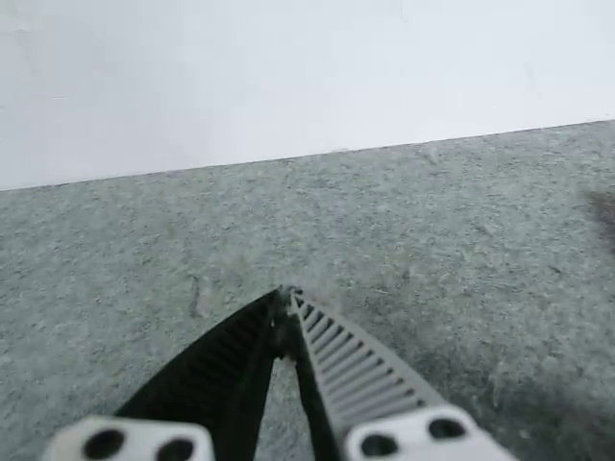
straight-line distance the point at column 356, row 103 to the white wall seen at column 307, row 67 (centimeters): 6.0
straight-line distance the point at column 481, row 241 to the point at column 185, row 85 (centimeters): 30.7
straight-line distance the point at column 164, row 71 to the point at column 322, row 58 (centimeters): 15.1
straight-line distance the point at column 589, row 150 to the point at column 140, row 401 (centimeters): 45.1
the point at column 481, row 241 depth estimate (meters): 0.320
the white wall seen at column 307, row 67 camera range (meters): 0.416
